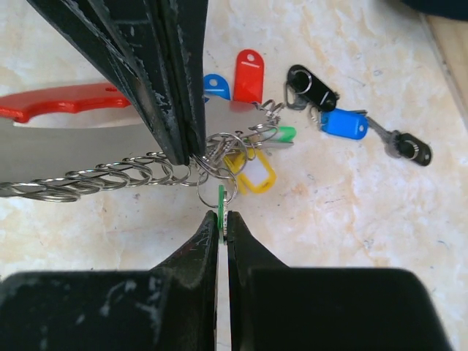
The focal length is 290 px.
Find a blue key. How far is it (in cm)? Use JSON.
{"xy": [344, 123], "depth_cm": 23.8}
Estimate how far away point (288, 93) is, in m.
0.226
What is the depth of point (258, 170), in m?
0.220
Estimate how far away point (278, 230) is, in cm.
22.8
